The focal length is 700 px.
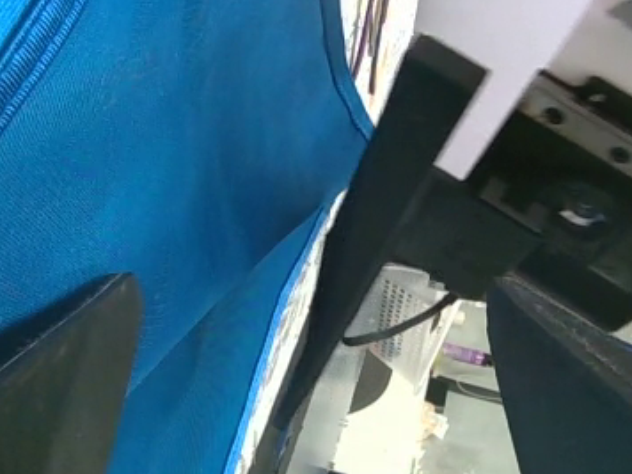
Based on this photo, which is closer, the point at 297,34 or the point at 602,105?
the point at 602,105

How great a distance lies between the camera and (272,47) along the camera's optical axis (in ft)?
0.681

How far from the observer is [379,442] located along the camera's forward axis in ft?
7.751

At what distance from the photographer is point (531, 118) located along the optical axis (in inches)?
7.79

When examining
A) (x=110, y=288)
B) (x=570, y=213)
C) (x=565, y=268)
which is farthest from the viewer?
(x=565, y=268)

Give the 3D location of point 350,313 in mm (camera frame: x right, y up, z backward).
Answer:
(10, -22, -205)

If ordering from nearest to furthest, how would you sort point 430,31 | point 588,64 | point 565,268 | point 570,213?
point 588,64
point 570,213
point 565,268
point 430,31

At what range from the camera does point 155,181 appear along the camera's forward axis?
0.156 m

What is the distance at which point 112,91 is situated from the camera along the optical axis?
0.128m

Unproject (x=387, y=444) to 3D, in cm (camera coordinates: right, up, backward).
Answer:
(25.2, -72.4, -246.7)

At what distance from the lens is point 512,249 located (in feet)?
0.729

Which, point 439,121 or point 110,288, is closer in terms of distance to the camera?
point 110,288

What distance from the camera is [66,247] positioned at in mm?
127

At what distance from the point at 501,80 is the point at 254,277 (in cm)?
61.1

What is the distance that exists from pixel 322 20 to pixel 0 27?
15.8cm

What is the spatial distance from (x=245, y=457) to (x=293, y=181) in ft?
0.523

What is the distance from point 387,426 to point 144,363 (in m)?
2.399

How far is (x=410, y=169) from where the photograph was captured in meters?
0.188

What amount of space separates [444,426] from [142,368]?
109.43 inches

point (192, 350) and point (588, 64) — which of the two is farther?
point (192, 350)

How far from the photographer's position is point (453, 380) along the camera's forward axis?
316.6 centimetres

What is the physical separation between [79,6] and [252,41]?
0.090 metres

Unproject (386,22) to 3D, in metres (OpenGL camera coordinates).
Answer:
(0.051, 0.157, -0.502)
